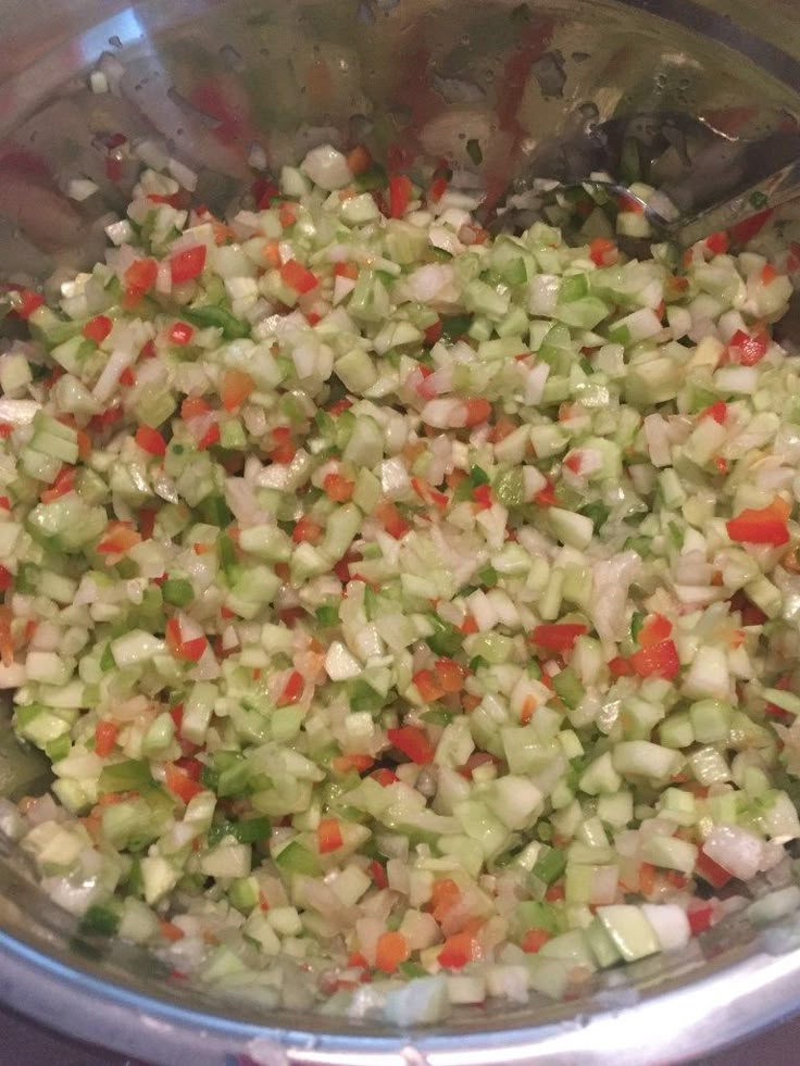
Prompt: Please report the distance between the lens and the diced red pepper located at [761, 525]. Answer in a sentence.
Response: Relative to the camera, the diced red pepper located at [761, 525] sits at a depth of 34.2 cm.

Prompt: what depth is the green vegetable piece located at [217, 321] at
Answer in a sentence.
Response: The camera's distance to the green vegetable piece located at [217, 321] comes out to 36.7 cm.

Prompt: In the actual world, the diced red pepper located at [761, 525] is how far from point [630, 738]? Reply in plain English.
Response: Straight-line distance, the diced red pepper located at [761, 525] to point [630, 738]: 6.0 cm.

